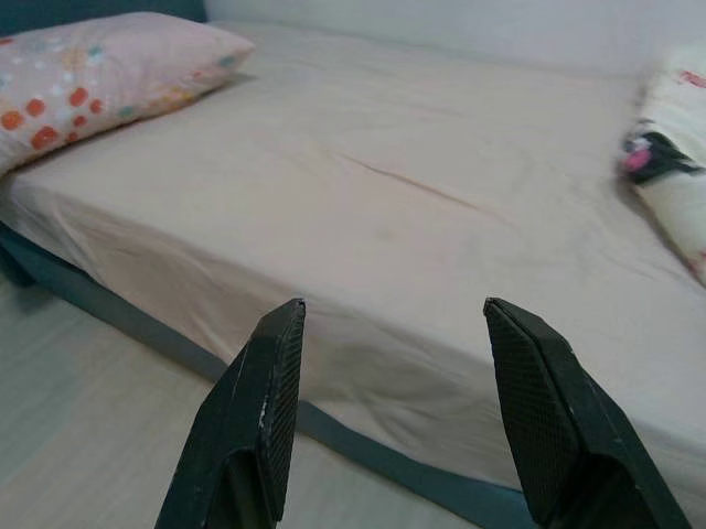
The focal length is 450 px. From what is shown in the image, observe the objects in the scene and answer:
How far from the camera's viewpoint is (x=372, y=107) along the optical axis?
0.881 metres

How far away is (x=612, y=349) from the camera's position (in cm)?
45.5

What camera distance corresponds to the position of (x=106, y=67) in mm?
792

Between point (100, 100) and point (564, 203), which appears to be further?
point (100, 100)

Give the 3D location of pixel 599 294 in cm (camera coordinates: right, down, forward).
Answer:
(28.3, 4.3, 50.9)

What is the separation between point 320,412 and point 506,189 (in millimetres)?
465

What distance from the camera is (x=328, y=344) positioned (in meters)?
0.553

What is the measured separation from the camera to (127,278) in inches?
28.14

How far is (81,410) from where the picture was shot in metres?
0.882

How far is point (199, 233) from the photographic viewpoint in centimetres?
61.6

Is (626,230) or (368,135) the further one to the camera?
(368,135)

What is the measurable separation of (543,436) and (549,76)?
3.501 ft

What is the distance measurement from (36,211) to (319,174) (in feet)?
1.593

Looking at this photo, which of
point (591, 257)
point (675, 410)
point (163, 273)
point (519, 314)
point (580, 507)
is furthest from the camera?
point (163, 273)

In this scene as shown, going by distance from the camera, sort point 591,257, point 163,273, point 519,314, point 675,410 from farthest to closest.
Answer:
point 163,273, point 591,257, point 675,410, point 519,314

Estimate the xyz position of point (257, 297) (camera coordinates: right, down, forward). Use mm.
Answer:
(-122, 51, 574)

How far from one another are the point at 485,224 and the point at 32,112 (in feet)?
2.445

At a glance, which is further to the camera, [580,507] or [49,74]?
[49,74]

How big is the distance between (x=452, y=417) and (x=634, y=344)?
20.7cm

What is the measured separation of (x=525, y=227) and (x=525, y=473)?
56.4 centimetres

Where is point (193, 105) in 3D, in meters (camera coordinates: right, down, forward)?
(-0.324, -0.309, 0.907)

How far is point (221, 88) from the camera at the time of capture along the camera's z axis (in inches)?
37.84

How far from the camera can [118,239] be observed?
67.2 centimetres
